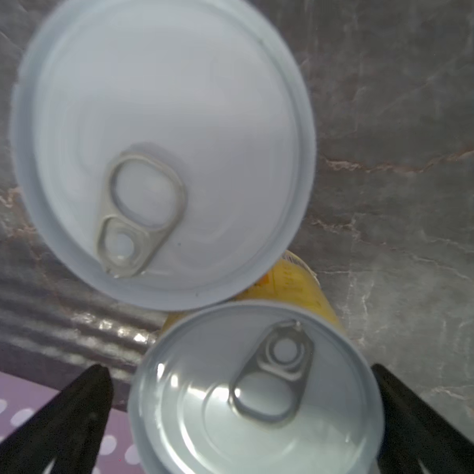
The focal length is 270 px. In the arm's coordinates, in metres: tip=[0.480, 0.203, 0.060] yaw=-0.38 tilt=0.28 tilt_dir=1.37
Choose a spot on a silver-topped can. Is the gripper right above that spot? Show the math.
Silver-topped can: pixel (253, 395)
Going straight down, the gripper lands at: (234, 382)
Offset right in the picture ~ 0.006 m
Offset up in the picture ~ 0.010 m (measured parallel to the ground, though from here the point appears below the landing spot)
Picture right, in the arm's axes = (cos(yaw), sin(yaw)) = (cos(-0.38), sin(-0.38)) = (0.929, -0.371)
Picture up, in the arm's axes = (-sin(yaw), cos(yaw)) = (0.371, 0.929)
Move = offset right * picture right + offset up * picture up = 0.006 * (0.929, -0.371) + 0.010 * (0.371, 0.929) = (0.009, 0.007) m
New position = tip + move = (0.480, 0.203) + (0.009, 0.007) = (0.489, 0.210) m
Distance to move = sqrt(0.009**2 + 0.007**2) = 0.011 m
Lined up (within 0.02 m)? 0.011 < 0.02, so yes
